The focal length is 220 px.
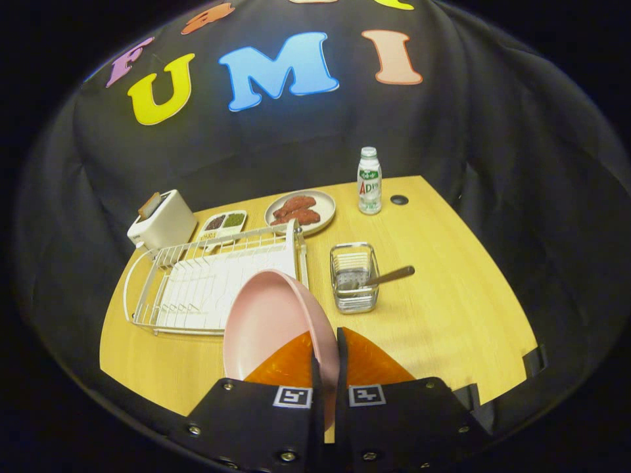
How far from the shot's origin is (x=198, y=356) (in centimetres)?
31.6

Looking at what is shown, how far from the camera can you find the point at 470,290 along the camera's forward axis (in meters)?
0.319

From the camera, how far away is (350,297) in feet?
1.077

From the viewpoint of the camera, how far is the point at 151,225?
0.456m

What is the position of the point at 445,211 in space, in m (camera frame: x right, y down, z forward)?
(0.359, -0.083, 0.516)

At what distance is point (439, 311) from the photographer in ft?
1.005

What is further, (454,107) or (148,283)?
(454,107)

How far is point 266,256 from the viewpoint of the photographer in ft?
1.632

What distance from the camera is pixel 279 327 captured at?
0.625 ft

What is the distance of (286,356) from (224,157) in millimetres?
750

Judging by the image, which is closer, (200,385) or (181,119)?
(200,385)

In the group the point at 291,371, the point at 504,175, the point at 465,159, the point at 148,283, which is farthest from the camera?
the point at 465,159

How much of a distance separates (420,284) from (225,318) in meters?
0.394

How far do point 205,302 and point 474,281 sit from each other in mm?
575

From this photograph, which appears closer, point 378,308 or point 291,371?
point 291,371

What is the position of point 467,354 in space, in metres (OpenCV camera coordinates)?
(0.234, 0.211, 0.224)

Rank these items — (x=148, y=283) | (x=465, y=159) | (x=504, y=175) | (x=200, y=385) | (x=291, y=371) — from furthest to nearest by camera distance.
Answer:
(x=465, y=159)
(x=504, y=175)
(x=148, y=283)
(x=200, y=385)
(x=291, y=371)

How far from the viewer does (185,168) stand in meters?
0.665

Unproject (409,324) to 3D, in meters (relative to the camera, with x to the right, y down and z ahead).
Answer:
(0.155, 0.167, 0.305)

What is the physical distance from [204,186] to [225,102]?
0.369 metres

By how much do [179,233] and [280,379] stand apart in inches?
25.76

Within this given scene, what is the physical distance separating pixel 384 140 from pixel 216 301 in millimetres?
727

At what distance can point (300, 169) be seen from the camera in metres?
0.710
